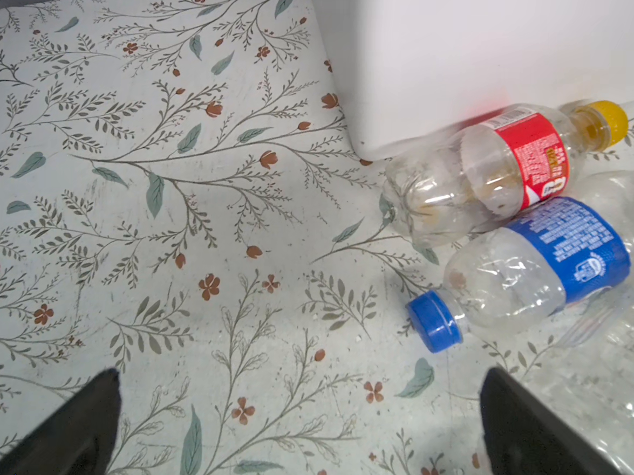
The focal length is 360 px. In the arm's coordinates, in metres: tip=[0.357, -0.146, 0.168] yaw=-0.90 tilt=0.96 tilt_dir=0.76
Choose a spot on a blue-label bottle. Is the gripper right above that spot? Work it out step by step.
Blue-label bottle: at (537, 274)
Where the gripper would land: (324, 393)
Offset right in the image ≈ 0.119 m
Offset up in the image ≈ 0.052 m
Image right, in the arm's axes = (cos(yaw), sin(yaw)) = (cos(-0.90), sin(-0.90)) = (0.622, -0.783)
Image up, in the arm's axes = (-sin(yaw), cos(yaw)) = (0.783, 0.622)
Move = offset right × image right + offset up × image up = 0.119 × (0.622, -0.783) + 0.052 × (0.783, 0.622) = (0.115, -0.061) m
Goal = tip + move = (0.357, -0.146) + (0.115, -0.061) = (0.472, -0.207) m
Distance to move = √(0.115² + (-0.061)²) = 0.130 m
Lined up (within 0.02 m)? 0.130 ≥ 0.02, so no
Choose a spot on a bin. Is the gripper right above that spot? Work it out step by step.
Bin: at (509, 0)
Where the gripper would land: (324, 393)
Offset right in the image ≈ 0.100 m
Offset up in the image ≈ 0.152 m
Image right, in the arm's axes = (cos(yaw), sin(yaw)) = (cos(-0.90), sin(-0.90)) = (0.622, -0.783)
Image up, in the arm's axes = (-sin(yaw), cos(yaw)) = (0.783, 0.622)
Move = offset right × image right + offset up × image up = 0.100 × (0.622, -0.783) + 0.152 × (0.783, 0.622) = (0.181, 0.016) m
Goal = tip + move = (0.357, -0.146) + (0.181, 0.016) = (0.538, -0.130) m
Distance to move = √(0.181² + 0.016²) = 0.182 m
Lined up (within 0.02 m)? 0.182 ≥ 0.02, so no
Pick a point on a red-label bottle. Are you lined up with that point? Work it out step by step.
Red-label bottle: at (509, 162)
Where the gripper would land: (324, 393)
Offset right in the image ≈ 0.117 m
Offset up in the image ≈ 0.112 m
Image right, in the arm's axes = (cos(yaw), sin(yaw)) = (cos(-0.90), sin(-0.90)) = (0.622, -0.783)
Image up, in the arm's axes = (-sin(yaw), cos(yaw)) = (0.783, 0.622)
Move = offset right × image right + offset up × image up = 0.117 × (0.622, -0.783) + 0.112 × (0.783, 0.622) = (0.160, -0.022) m
Goal = tip + move = (0.357, -0.146) + (0.160, -0.022) = (0.517, -0.168) m
Distance to move = √(0.160² + (-0.022)²) = 0.162 m
Lined up (within 0.02 m)? 0.162 ≥ 0.02, so no
